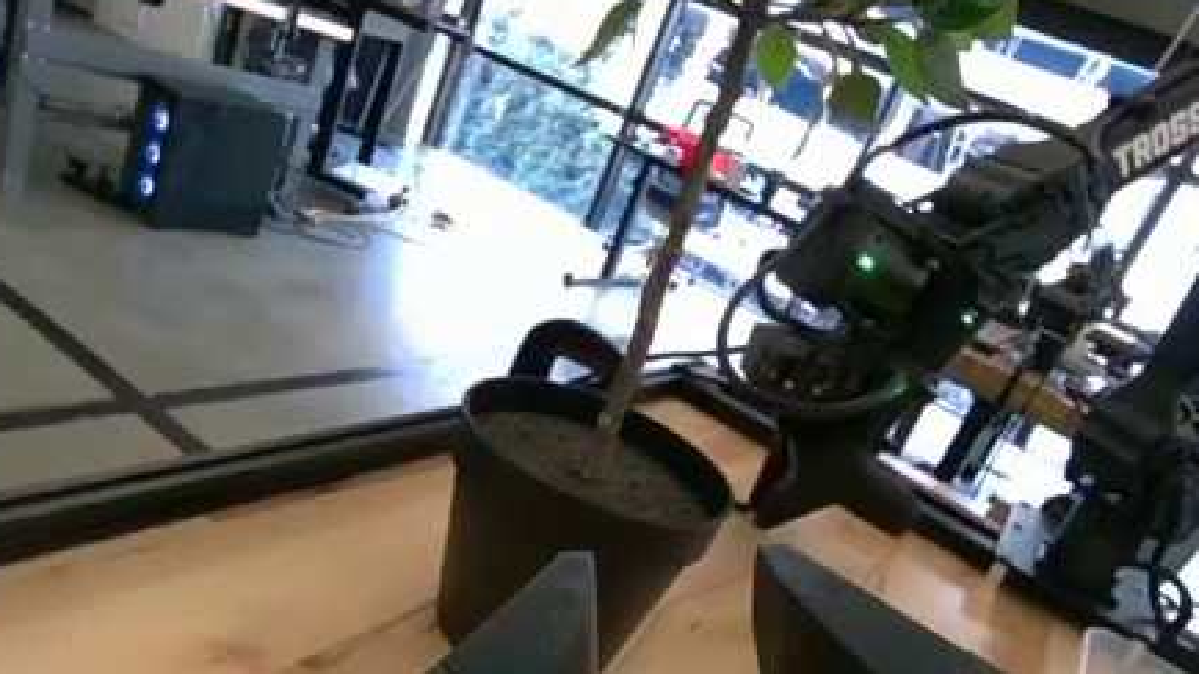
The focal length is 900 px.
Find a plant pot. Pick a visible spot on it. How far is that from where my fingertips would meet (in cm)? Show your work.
Where the fingertips would meet: pixel (672, 589), depth ≈ 11.0 cm
Plant pot: pixel (520, 515), depth ≈ 33.5 cm
Ahead = object depth − fingertip depth = 33.5 − 11.0 = 22.5 cm
Right of the fingertips ≈ -3.6 cm
Down from the fingertips ≈ 1.2 cm
Straight-line distance = √(ahead² + right² + down²) = √(22.5² + (-3.6)² + 1.2²) = 22.8 cm
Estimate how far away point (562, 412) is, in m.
0.42
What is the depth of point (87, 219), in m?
3.05
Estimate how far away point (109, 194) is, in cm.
335.3
